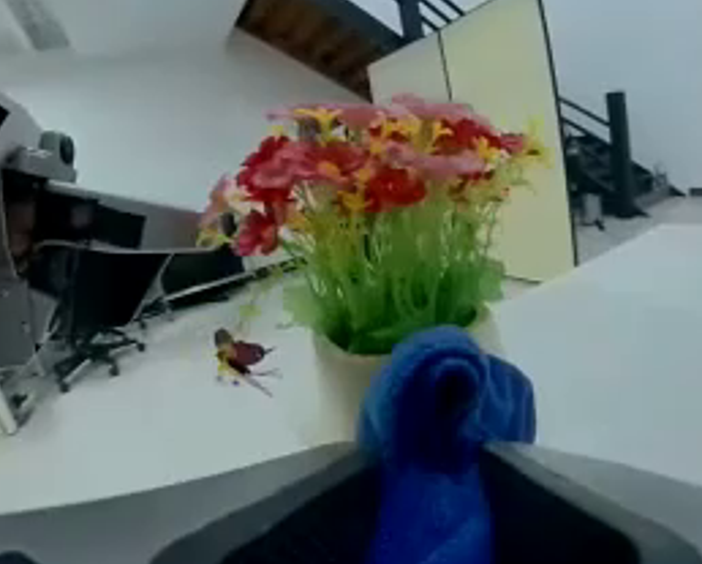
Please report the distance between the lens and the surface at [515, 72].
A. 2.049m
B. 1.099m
A

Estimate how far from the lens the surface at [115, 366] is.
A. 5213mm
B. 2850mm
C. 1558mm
B

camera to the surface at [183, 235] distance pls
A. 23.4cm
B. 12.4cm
A

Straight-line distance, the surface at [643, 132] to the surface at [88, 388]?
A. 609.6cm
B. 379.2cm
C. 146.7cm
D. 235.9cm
A

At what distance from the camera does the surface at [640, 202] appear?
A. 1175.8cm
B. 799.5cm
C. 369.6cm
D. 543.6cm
C

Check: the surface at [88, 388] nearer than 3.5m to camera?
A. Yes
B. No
A

